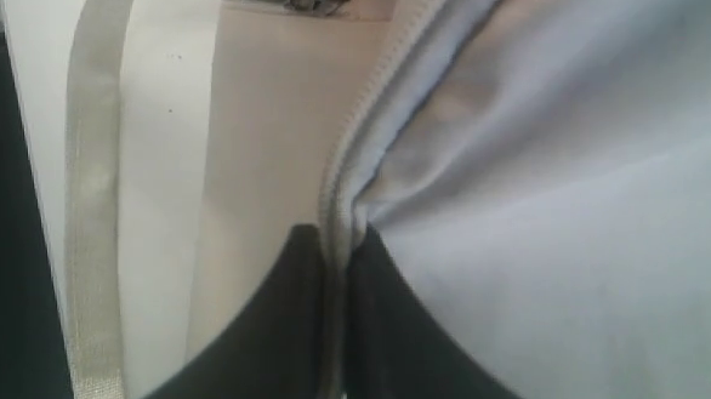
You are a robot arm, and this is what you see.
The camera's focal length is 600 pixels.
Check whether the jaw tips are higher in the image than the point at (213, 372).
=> Yes.
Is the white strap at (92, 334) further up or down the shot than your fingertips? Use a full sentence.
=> In the shot, the white strap at (92, 334) appears further down.
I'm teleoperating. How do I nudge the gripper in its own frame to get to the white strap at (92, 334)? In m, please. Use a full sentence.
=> The three-part move needed to put the fingertips on the white strap at (92, 334) is 0.096 m left, 0.095 m down and 0.095 m forward.
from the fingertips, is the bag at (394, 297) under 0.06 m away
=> yes
